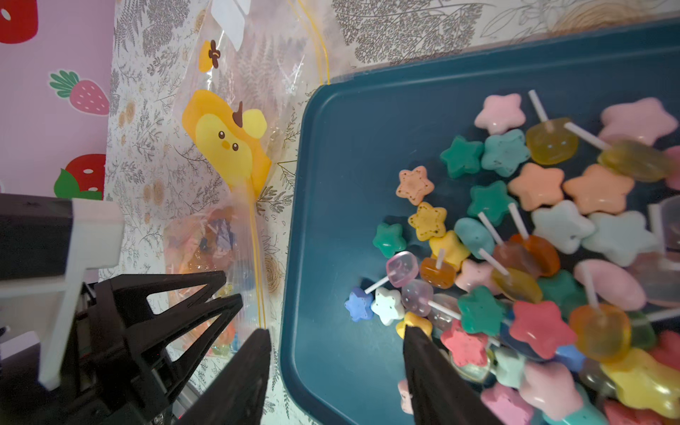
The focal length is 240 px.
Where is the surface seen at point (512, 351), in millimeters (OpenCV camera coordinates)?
(97, 73, 130)

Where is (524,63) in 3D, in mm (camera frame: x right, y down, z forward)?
(110, -79, 139)

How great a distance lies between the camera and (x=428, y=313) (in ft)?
0.51

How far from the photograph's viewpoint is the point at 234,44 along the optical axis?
28.6cm

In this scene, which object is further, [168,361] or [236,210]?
[236,210]

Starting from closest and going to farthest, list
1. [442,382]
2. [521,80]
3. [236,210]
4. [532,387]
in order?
[442,382] → [532,387] → [521,80] → [236,210]

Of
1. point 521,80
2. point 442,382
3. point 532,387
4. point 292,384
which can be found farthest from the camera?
point 292,384

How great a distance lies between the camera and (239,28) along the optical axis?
28.2 cm

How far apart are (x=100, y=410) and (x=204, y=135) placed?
0.684ft

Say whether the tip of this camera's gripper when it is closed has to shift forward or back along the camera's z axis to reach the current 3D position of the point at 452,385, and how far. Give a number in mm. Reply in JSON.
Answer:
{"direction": "back", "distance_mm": 29}

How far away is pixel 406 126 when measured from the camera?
0.17m

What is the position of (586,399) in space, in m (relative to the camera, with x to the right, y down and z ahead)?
(0.118, 0.084, 0.112)

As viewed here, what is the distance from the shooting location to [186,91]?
13.45 inches

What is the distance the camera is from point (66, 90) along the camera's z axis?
1.602 feet

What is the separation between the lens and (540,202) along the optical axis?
0.12m

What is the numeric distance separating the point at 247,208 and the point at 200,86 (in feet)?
0.62

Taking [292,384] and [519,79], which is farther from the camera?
[292,384]

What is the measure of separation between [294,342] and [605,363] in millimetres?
213

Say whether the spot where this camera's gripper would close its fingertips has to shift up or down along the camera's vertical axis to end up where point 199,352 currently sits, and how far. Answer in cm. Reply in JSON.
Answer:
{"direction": "down", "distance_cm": 4.3}

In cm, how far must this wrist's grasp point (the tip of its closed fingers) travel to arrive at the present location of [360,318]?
9.2

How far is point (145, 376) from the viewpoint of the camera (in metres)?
0.14

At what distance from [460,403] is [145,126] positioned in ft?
1.73

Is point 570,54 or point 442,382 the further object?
point 570,54

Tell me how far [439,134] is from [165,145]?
1.311 feet

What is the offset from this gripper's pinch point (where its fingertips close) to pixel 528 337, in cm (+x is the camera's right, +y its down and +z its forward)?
(9.2, 0.8, 2.0)

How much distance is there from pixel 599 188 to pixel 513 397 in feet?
0.36

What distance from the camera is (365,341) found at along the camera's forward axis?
0.629 feet
